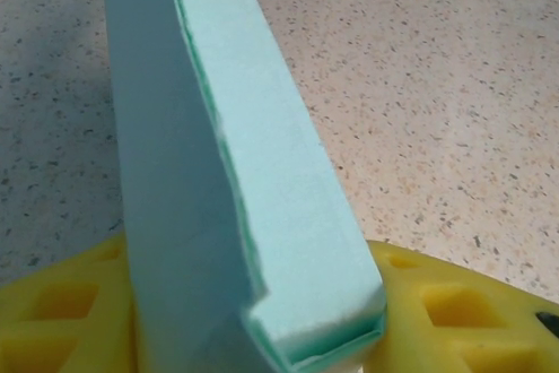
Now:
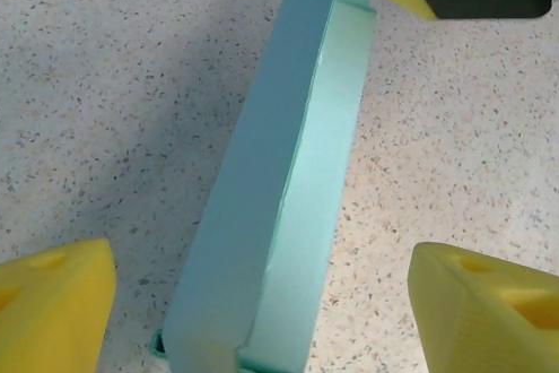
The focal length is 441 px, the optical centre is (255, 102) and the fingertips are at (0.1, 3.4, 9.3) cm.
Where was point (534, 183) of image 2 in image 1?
[461, 81]
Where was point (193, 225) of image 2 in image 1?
[111, 229]
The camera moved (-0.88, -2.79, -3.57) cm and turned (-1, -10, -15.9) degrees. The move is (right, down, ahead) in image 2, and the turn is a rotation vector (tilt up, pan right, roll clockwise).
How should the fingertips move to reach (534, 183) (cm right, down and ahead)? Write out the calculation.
In image 1: (461, 81)
Lens distortion: small
Corrected for the turn = (461, 81) rotated by (1, 10, 15.9) degrees = (562, 145)
Shift in y = 145 − 183 = -38 px
Pixels from centre = 145 − 102 = 43 px
Depth = (focal length × move down − pixels from centre × move ahead) ÷ shift = (441 × (-2.79) − 43 × (-3.57)) ÷ (-38) = (-1230.39 − (-153.51)) ÷ (-38) = -1076.88 ÷ (-38) = 28.3 cm
Right of the camera ≈ 18.1 cm
Down from the camera ≈ 5.3 cm
From the fingertips = (right, down, depth) − fingertips = (18.1, 5.3, 28.3) − (0.1, 3.4, 9.3) = (18.0, 1.9, 19.0) cm
Between the fingers? no
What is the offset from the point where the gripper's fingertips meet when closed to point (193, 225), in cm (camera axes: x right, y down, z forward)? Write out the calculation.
In image 1: (111, 229)
Lens distortion: small
Corrected for the turn = (111, 229) rotated by (1, 10, 15.9) degrees = (166, 183)
Shift in y = 183 − 225 = -42 px
Pixels from centre = 183 − 102 = 81 px
Depth = (focal length × move down − pixels from centre × move ahead) ÷ shift = (441 × (-2.79) − 81 × (-3.57)) ÷ (-42) = (-1230.39 − (-289.17)) ÷ (-42) = -941.22 ÷ (-42) = 22.4 cm
Right of the camera = (x − centre x) × depth ÷ focal length = (193 − 255) × 22.4 ÷ 441 = -3.1 cm
Down from the camera = (y − centre y) × depth ÷ focal length = (225 − 102) × 22.4 ÷ 441 = 6.2 cm
From the fingertips = (right, down, depth) − fingertips = (-3.1, 6.2, 22.4) − (0.1, 3.4, 9.3) = (-3.2, 2.8, 13.1) cm
Between the fingers? no
